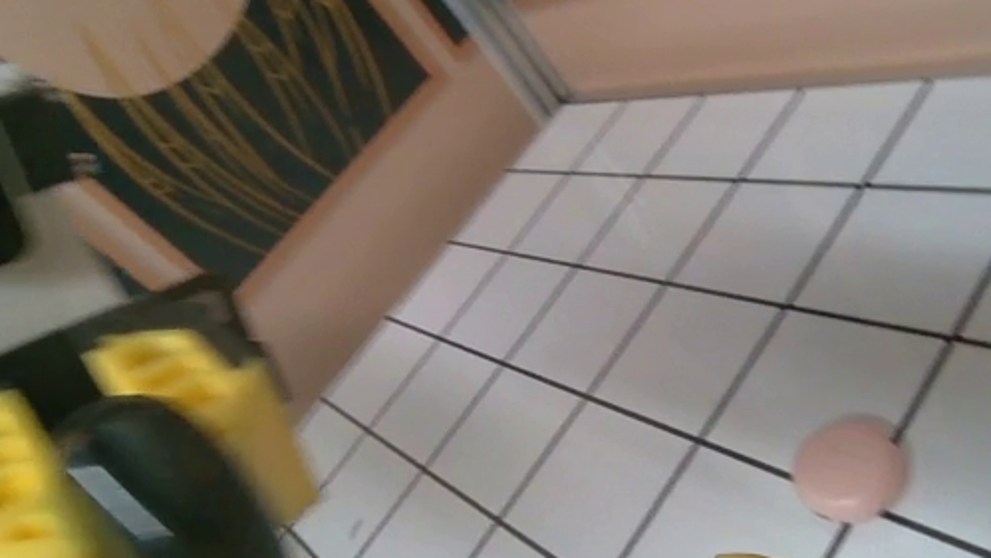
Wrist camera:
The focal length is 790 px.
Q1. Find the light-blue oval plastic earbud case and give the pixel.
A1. I don't see any light-blue oval plastic earbud case in this image.

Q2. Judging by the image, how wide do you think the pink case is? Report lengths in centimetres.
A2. Roughly 5.1 cm.

